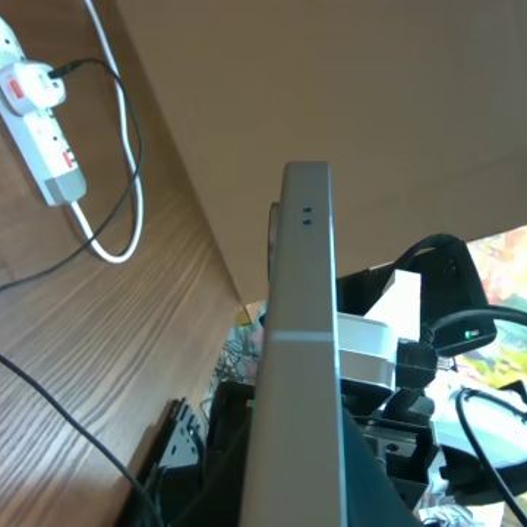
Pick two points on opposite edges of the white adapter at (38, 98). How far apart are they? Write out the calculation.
Physical span: about 7.2 cm
Opposite edges: (2, 118), (63, 86)
Apparent span = sqrt((63 - 2)^2 + (118 - 86)^2) = 69 px
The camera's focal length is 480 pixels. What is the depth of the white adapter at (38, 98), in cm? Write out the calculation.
Distance from the camera = focal length * physical span / apparent span = 480 * 7.2 / 69 = 50.1 cm
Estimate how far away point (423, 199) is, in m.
0.95
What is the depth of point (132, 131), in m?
0.77
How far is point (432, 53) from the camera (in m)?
0.83
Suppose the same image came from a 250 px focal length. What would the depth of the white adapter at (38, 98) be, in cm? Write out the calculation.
Distance from the camera = focal length * physical span / apparent span = 250 * 7.2 / 69 = 26.1 cm
